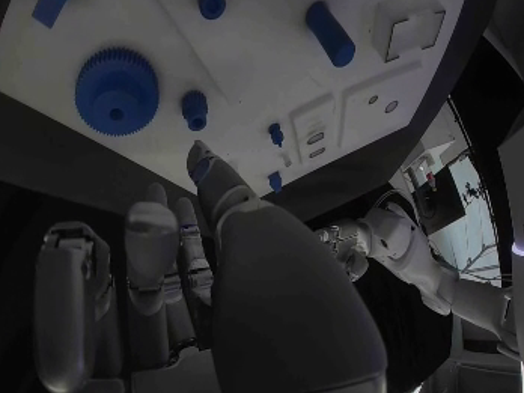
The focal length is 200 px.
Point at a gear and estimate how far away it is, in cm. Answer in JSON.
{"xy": [115, 92], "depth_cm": 10.4}
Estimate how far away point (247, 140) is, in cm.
22.7
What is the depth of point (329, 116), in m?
0.210
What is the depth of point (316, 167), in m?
0.339
